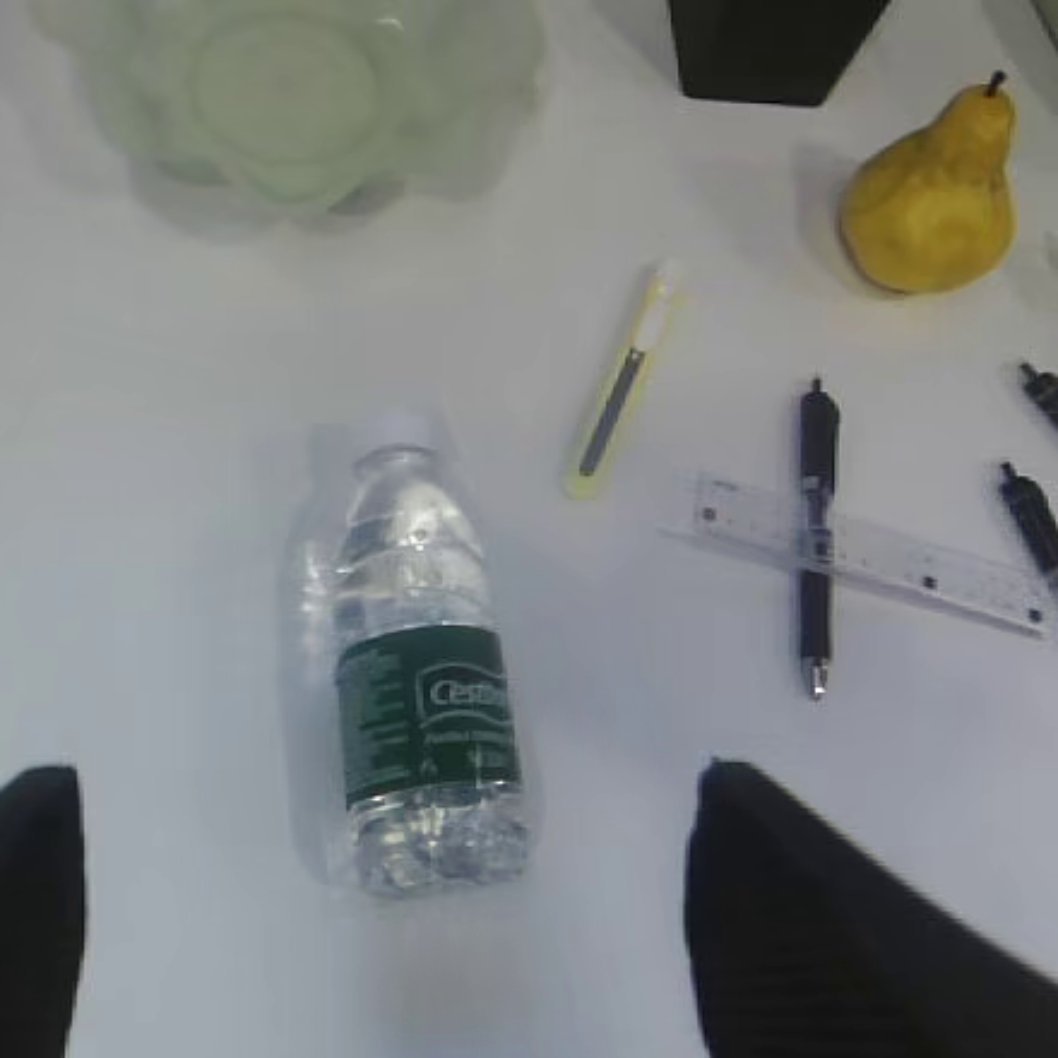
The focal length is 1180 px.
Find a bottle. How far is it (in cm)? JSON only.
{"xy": [431, 756], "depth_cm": 38.5}
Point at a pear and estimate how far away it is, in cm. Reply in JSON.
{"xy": [929, 222], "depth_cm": 50.9}
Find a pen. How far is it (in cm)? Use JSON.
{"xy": [816, 409], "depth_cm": 51.6}
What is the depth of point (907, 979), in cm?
7.9
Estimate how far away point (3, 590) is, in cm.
44.9
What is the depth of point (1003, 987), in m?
0.079
